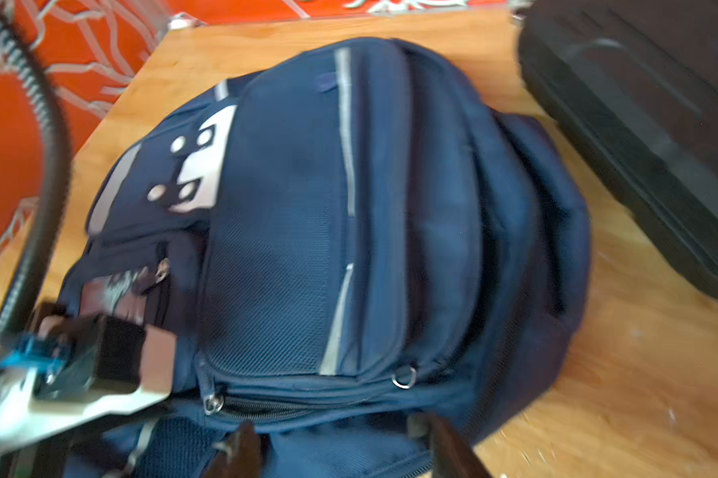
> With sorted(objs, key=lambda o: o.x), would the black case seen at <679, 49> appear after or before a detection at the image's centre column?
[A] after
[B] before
[A] after
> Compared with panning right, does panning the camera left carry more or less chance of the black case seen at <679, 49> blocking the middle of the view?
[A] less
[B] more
[A] less
